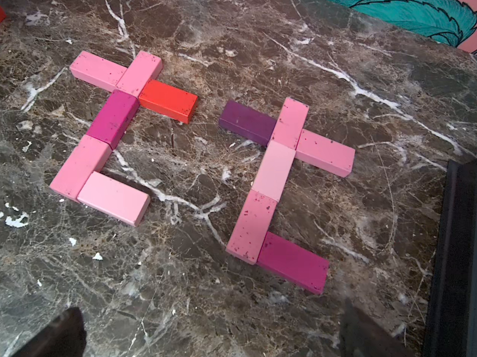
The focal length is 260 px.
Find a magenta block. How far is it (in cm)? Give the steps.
Pixel: (302, 267)
Endpoints: (262, 247), (325, 279)
Apparent span = √((325 − 262)² + (279 − 247)²) = 71 px
Real span ≈ 6.1 cm
Distance = focal length × real span ÷ apparent span = 260 × 6.1 ÷ 71 = 22.3 cm
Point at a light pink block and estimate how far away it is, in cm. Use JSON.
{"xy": [146, 66], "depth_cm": 30.0}
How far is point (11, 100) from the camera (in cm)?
28.9
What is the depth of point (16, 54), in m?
0.313
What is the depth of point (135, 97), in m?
0.283
